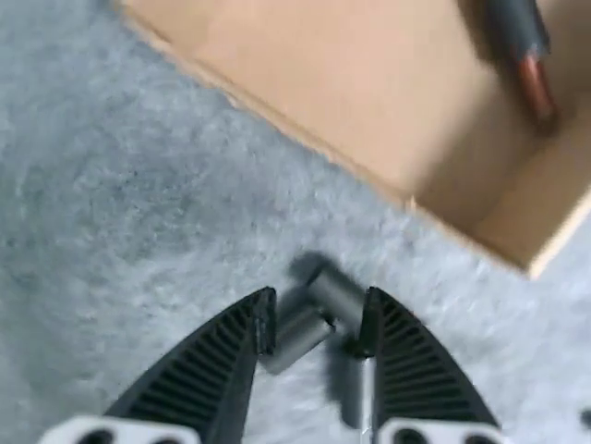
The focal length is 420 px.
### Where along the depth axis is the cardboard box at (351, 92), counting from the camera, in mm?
171 millimeters.

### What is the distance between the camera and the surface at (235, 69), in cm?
17.3 centimeters.

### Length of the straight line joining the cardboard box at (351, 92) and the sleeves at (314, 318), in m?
0.094 meters.

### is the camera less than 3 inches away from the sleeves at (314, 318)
No.

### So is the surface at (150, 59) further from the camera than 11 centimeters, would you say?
Yes.

